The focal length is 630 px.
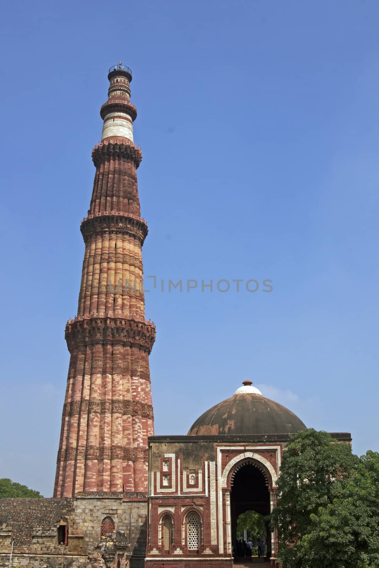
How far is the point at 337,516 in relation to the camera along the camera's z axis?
1841 centimetres

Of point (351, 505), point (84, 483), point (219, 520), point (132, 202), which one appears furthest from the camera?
point (132, 202)

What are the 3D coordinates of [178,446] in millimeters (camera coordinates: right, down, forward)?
(-470, 6921, 26891)

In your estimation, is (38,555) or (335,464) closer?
(335,464)

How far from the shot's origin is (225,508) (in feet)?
85.1

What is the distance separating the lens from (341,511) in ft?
60.5

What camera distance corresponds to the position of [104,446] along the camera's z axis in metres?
37.5

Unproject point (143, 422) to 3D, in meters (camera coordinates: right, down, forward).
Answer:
(-2.86, 8.66, 39.31)

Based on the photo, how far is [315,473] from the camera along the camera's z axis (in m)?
20.9

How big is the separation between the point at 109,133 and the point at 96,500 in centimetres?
2712

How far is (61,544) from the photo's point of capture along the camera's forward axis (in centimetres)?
3064

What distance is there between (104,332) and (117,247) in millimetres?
6368

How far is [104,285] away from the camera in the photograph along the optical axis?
4225cm

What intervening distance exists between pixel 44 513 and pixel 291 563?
1594cm

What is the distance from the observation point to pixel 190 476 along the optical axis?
2647 cm

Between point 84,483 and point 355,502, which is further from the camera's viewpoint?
point 84,483

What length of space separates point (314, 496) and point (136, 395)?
20.9m

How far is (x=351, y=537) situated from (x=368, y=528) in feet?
1.84

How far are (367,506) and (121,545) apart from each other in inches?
499

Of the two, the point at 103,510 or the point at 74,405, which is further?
the point at 74,405

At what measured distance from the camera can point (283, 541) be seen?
21.8 m

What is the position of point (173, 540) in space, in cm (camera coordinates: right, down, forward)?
(-65, 1049, 2580)

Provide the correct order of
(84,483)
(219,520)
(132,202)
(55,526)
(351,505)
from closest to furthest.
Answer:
(351,505), (219,520), (55,526), (84,483), (132,202)
